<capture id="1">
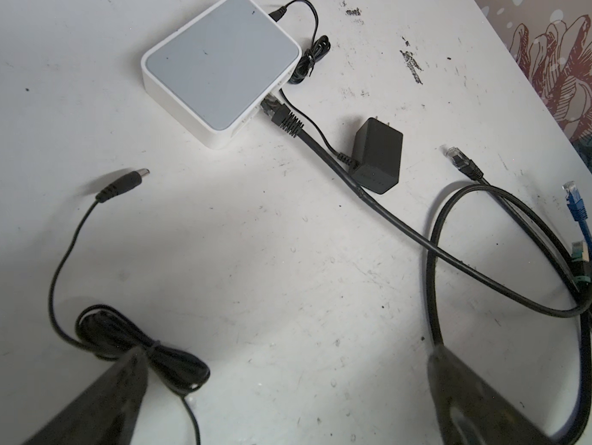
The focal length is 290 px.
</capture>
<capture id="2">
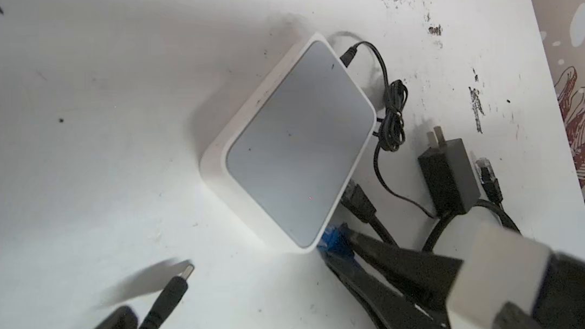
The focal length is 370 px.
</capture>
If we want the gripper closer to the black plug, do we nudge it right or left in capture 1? left
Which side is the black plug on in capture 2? right
